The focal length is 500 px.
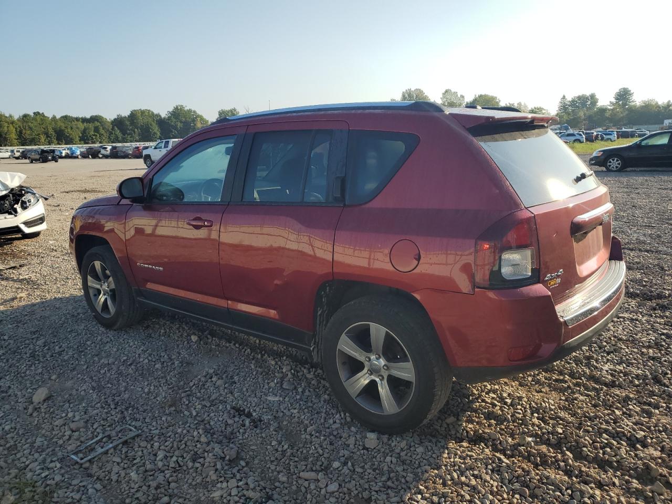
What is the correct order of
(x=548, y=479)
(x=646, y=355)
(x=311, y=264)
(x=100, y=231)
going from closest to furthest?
(x=548, y=479)
(x=311, y=264)
(x=646, y=355)
(x=100, y=231)

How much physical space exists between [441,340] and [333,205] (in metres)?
1.04

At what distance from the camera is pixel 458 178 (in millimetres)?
2656

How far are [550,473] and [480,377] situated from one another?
0.61 meters

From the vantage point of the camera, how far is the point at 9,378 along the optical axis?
3877mm

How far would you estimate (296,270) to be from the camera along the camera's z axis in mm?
3191

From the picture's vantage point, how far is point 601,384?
3490 millimetres

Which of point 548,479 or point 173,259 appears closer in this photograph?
point 548,479

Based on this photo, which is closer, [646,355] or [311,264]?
[311,264]

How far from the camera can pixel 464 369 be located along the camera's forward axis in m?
2.68

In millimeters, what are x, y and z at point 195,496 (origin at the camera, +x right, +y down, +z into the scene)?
(-723, 1253, 2566)

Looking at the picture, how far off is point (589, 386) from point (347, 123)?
2.44 meters

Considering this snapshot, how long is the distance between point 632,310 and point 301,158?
141 inches

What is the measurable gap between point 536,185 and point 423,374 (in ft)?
3.97

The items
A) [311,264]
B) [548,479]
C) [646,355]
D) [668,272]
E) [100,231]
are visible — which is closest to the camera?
[548,479]

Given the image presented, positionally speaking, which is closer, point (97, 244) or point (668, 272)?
point (97, 244)

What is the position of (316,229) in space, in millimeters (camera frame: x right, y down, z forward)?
(-121, -141, 3082)

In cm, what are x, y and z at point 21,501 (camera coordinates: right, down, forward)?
(-159, 126, 253)

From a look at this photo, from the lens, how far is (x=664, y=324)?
14.5 ft

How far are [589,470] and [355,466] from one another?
48.7 inches

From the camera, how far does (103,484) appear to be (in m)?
2.66

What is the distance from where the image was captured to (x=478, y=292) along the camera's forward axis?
2504 millimetres

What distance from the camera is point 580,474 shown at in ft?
8.55
